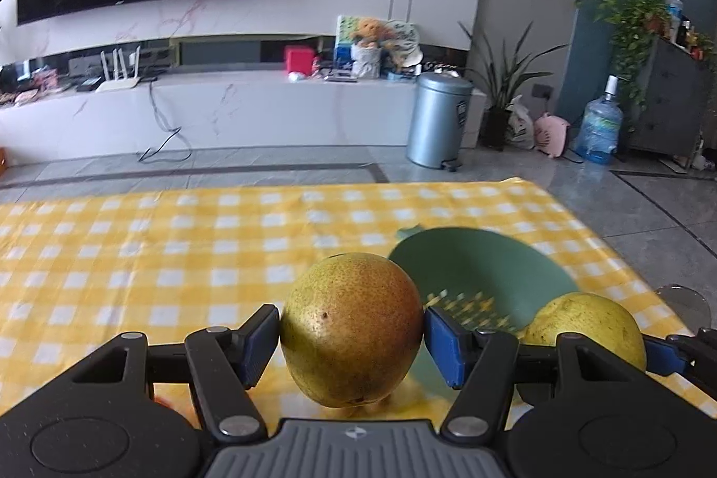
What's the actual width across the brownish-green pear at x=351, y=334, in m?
0.053
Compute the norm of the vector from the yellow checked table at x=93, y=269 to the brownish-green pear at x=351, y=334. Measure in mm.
411
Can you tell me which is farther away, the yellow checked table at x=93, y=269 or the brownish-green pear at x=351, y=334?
yellow checked table
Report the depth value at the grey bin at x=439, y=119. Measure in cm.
161.2
